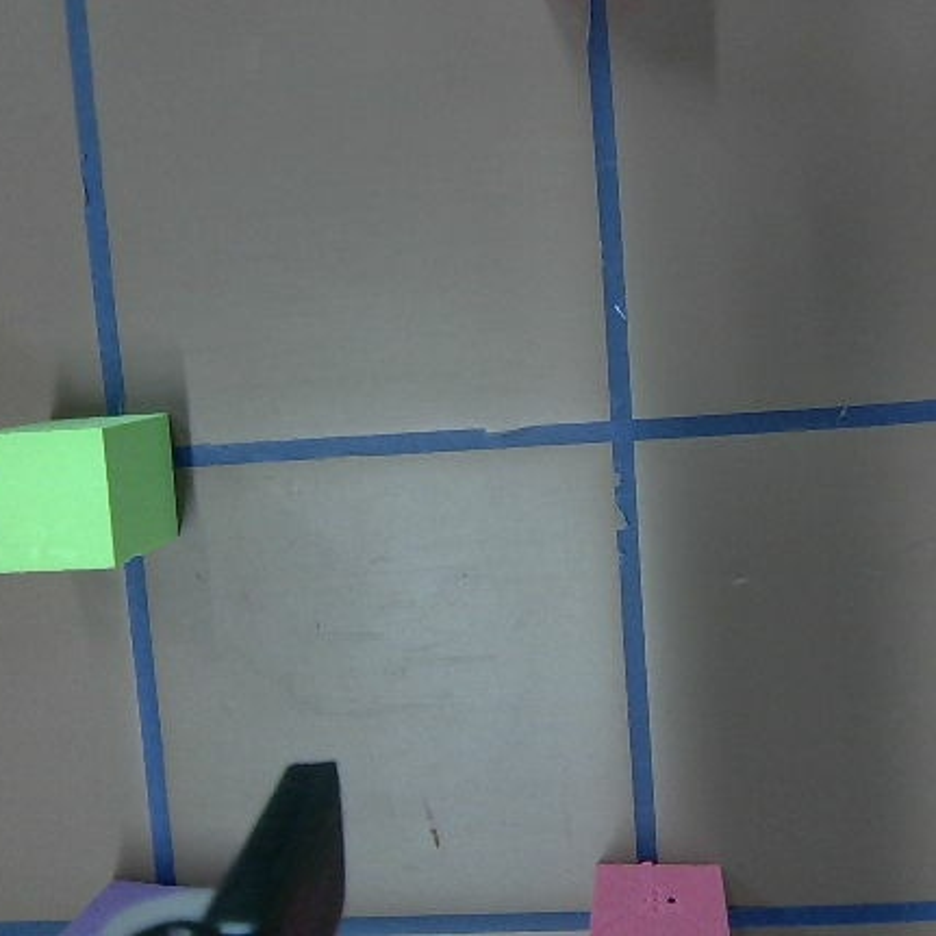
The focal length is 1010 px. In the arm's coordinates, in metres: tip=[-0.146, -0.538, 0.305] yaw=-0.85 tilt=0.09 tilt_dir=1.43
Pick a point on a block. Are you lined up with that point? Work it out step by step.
Block: pixel (72, 496)
Spot straight below the gripper: (636, 512)
Error right in the picture: about -0.237 m
Error up in the picture: about 0.018 m
Picture right, in the arm's axes = (cos(yaw), sin(yaw)) = (cos(-0.85), sin(-0.85)) = (0.660, -0.751)
Picture up, in the arm's axes = (-sin(yaw), cos(yaw)) = (0.751, 0.660)
Move = error right * picture right + error up * picture up = -0.237 * (0.660, -0.751) + 0.018 * (0.751, 0.660) = (-0.143, 0.190) m
New position = tip + move = (-0.146, -0.538) + (-0.143, 0.190) = (-0.289, -0.348) m
Distance to move = sqrt((-0.143)^2 + 0.190^2) = 0.238 m
Lined up (within 0.02 m)? 0.238 >= 0.02, so no
